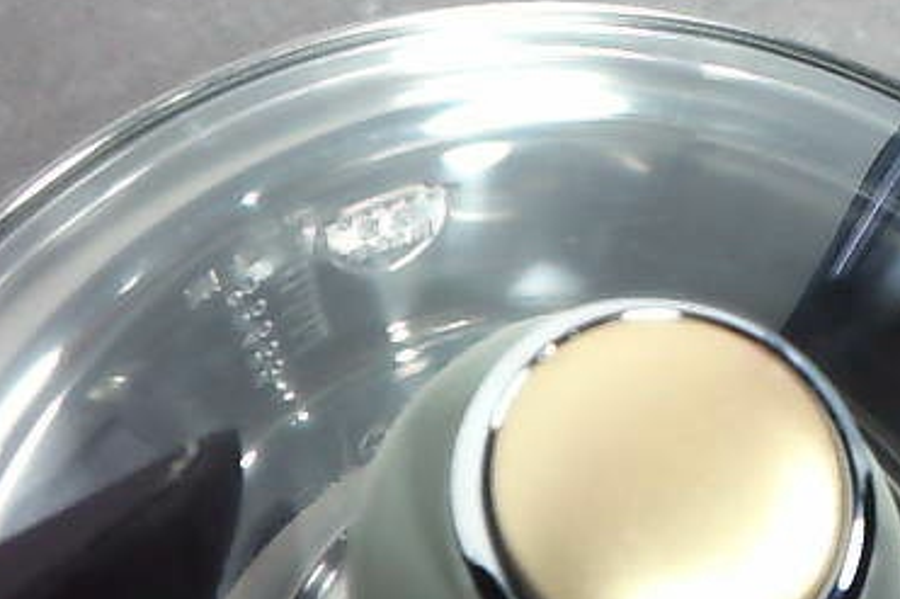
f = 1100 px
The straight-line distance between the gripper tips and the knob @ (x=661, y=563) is 1.7 centimetres.
